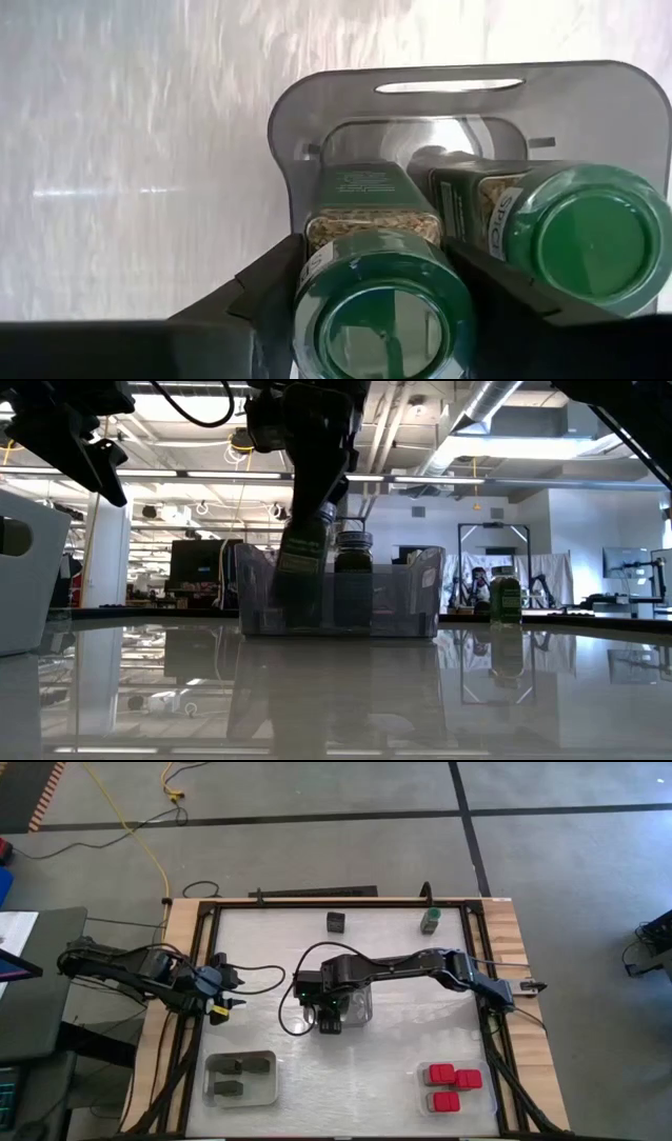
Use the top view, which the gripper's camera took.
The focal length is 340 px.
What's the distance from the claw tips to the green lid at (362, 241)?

1.1 inches

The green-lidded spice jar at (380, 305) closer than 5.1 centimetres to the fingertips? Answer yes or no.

yes

